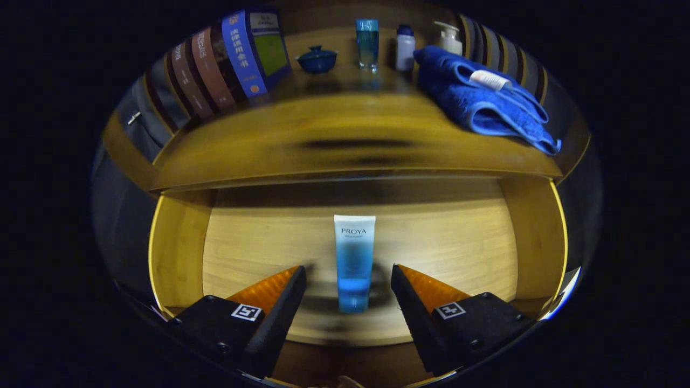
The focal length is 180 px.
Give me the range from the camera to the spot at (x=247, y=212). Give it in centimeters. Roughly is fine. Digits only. 23
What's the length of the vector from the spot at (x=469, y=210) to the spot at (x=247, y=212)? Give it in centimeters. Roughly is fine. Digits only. 32
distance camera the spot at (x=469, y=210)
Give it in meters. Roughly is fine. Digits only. 0.21
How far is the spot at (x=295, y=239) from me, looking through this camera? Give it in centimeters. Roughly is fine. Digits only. 21
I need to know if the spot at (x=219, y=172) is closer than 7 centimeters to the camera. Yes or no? No
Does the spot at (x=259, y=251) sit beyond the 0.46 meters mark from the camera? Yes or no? No
